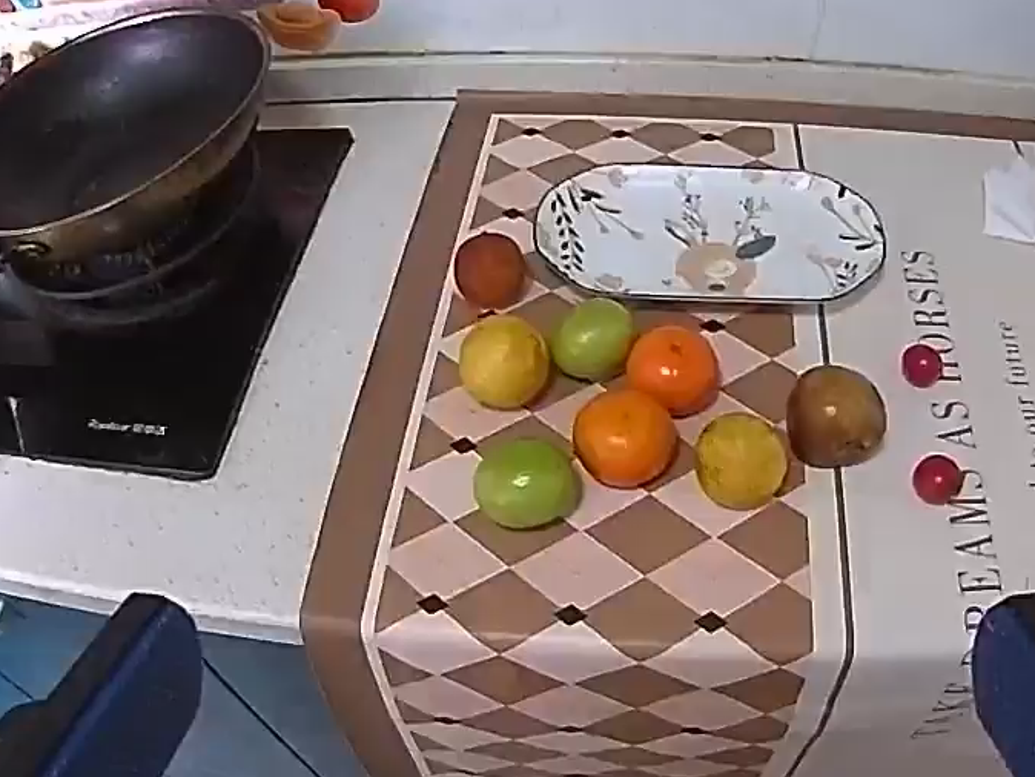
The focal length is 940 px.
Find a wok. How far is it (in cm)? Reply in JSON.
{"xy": [85, 158], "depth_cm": 76.8}
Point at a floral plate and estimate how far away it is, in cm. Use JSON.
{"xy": [656, 228], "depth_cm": 76.5}
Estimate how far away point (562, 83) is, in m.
0.903
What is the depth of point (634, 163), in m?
0.835
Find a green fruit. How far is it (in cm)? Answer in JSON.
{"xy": [529, 484], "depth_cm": 56.4}
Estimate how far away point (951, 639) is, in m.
0.516
